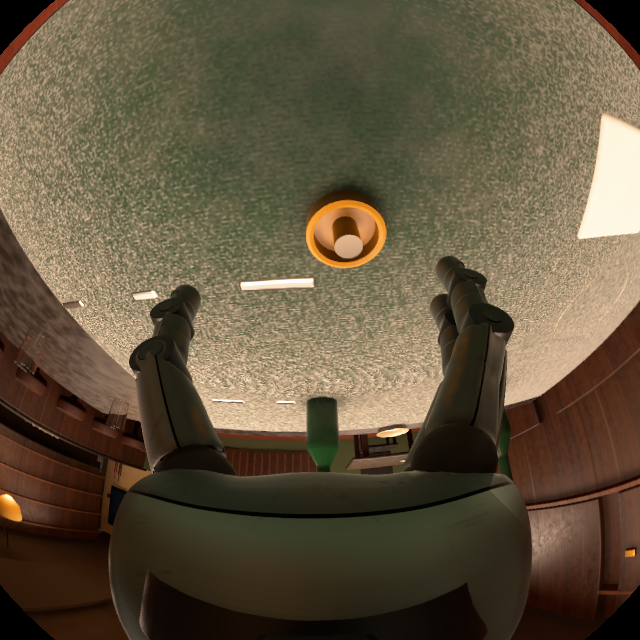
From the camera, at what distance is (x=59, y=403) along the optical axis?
166.4cm

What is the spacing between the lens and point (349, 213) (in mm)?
195

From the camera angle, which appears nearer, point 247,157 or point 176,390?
point 176,390

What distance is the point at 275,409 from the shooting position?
57.2 cm

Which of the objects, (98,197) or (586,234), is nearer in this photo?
(98,197)

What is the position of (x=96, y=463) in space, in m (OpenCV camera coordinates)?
(-5.158, 3.312, 3.428)

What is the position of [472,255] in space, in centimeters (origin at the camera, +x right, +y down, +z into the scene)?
(16.6, -7.0, 23.2)

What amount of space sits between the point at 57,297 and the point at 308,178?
442 mm

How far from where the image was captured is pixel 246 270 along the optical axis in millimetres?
247

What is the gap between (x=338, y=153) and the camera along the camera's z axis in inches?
6.28

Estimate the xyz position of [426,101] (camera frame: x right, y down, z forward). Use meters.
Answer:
(0.077, -0.159, 0.121)

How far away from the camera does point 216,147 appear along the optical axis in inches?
5.84

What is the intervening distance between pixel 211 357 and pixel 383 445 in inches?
126.16

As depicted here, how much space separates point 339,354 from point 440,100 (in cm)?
34.1

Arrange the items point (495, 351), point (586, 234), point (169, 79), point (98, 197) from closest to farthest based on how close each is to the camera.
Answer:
point (495, 351) → point (169, 79) → point (98, 197) → point (586, 234)

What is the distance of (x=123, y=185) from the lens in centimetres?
15.6

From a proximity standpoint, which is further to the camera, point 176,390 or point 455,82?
point 455,82

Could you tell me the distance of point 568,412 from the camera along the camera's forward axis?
4.197 feet

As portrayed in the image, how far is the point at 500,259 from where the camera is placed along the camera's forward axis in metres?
0.23

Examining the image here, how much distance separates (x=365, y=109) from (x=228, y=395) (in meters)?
0.54

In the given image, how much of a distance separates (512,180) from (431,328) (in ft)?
0.74

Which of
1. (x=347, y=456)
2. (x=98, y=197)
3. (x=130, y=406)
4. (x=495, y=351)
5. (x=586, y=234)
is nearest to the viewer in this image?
(x=495, y=351)

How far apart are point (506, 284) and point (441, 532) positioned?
1.121 feet
